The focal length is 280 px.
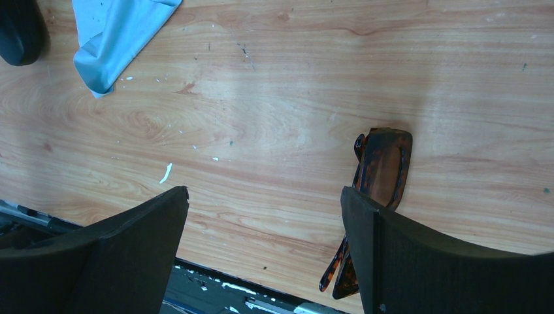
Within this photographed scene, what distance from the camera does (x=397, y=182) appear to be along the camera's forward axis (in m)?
0.21

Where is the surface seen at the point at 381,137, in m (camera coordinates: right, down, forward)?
(0.072, -0.012, 0.187)

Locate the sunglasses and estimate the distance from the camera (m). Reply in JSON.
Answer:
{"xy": [382, 164], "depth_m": 0.195}

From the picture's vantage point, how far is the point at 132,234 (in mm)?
91

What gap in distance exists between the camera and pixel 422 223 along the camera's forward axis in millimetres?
216

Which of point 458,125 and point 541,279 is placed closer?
point 541,279

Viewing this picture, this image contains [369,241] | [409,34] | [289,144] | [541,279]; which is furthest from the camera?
[289,144]

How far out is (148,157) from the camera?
1.024 feet

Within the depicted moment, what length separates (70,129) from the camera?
1.156 ft

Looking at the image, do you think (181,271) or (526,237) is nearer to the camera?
(526,237)

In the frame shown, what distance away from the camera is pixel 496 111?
7.01 inches

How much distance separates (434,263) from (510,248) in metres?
0.19

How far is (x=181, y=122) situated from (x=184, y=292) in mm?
224

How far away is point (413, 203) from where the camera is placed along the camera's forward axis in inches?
8.47

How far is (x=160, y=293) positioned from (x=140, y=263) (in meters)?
0.02

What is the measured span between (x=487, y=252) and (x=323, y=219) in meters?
0.19

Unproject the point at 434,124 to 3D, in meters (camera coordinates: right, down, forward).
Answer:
(0.112, -0.021, 0.194)

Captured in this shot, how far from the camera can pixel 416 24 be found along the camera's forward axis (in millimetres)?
181
